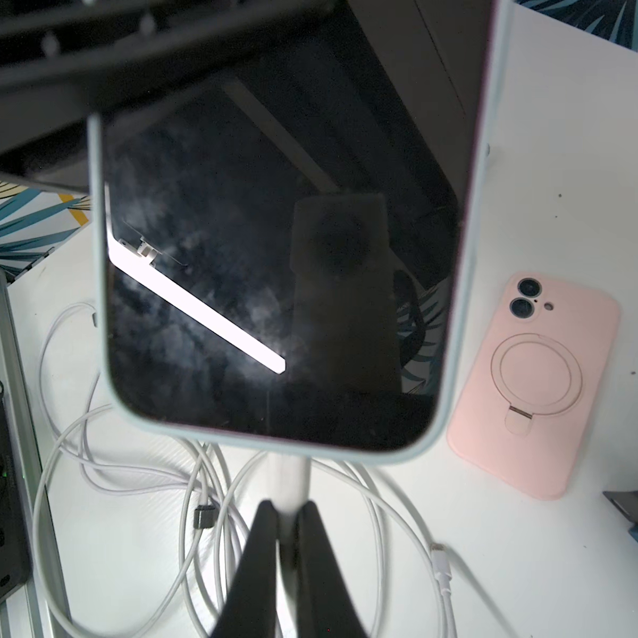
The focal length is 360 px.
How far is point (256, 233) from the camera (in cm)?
6.5
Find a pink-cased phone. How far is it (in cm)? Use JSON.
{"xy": [525, 402], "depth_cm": 26.0}
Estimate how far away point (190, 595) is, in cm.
27.8
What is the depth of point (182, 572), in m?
0.279
